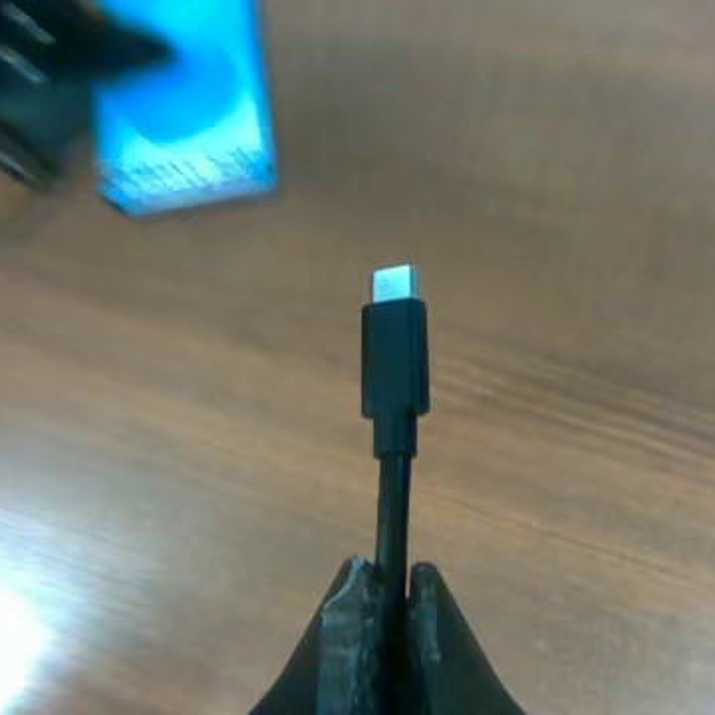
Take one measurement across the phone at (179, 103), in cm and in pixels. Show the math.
Actual size ≈ 7.8 cm
Endpoints: (96, 109), (269, 97)
Size in the image = √((269 − 96)² + (109 − 97)²) = 173 px
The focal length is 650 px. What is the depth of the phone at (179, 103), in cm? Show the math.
Distance = focal length × actual size ÷ size in the image = 650 × 7.8 ÷ 173 = 29.3 cm
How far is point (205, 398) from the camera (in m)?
0.463
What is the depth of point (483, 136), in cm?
49.4
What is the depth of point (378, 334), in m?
0.106
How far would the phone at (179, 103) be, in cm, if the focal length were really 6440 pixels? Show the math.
Distance = focal length × actual size ÷ size in the image = 6440 × 7.8 ÷ 173 = 290.4 cm
